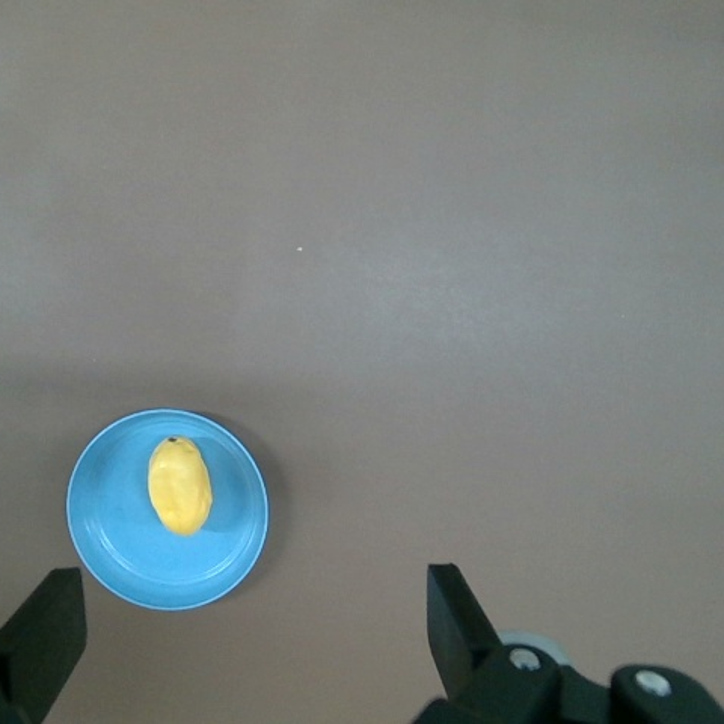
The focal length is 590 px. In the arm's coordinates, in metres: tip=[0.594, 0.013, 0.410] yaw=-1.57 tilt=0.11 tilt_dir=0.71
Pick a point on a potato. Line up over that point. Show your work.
Potato: pixel (180, 487)
Where the gripper would land: (310, 412)
Error right in the picture ≈ -0.113 m
Error up in the picture ≈ -0.059 m
Picture right, in the arm's axes = (cos(yaw), sin(yaw)) = (cos(-1.57), sin(-1.57)) = (0.001, -1.000)
Picture up, in the arm's axes = (-sin(yaw), cos(yaw)) = (1.000, 0.001)
Move = error right × picture right + error up × picture up = -0.113 × (0.001, -1.000) + (-0.059) × (1.000, 0.001) = (-0.059, 0.113) m
New position = tip + move = (0.594, 0.013) + (-0.059, 0.113) = (0.535, 0.126) m
Length of the move = √((-0.059)² + 0.113²) = 0.127 m
Lined up before moving (within 0.02 m)? 0.127 ≥ 0.02, so no
